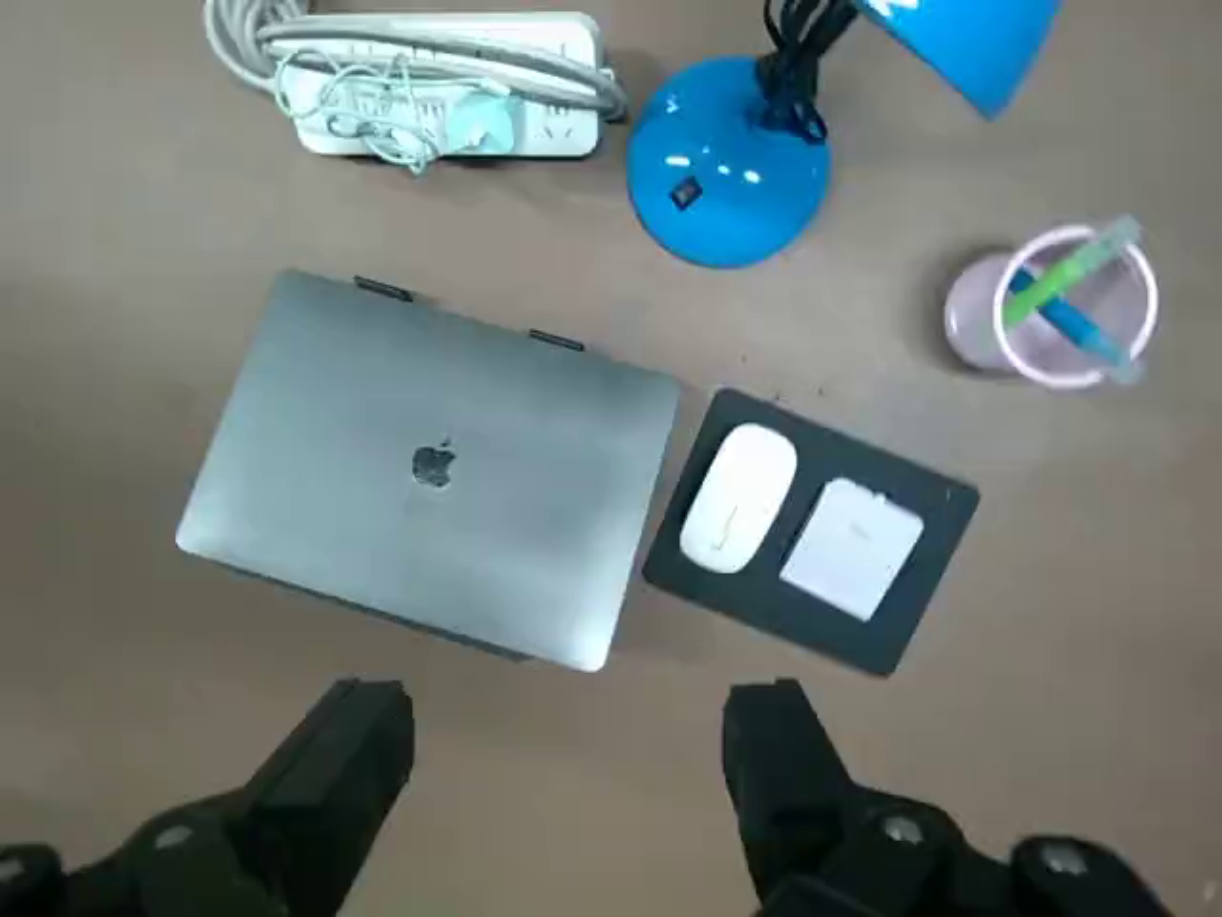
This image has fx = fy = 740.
In the camera image, which one lacks the other on its left side: the laptop near column 430, row 478 or the mouse near column 736, row 497? Answer: The laptop
If columns are counted from the image's right edge, is the laptop near column 430, row 478's column number minus the mouse near column 736, row 497's positive or negative? Answer: Positive
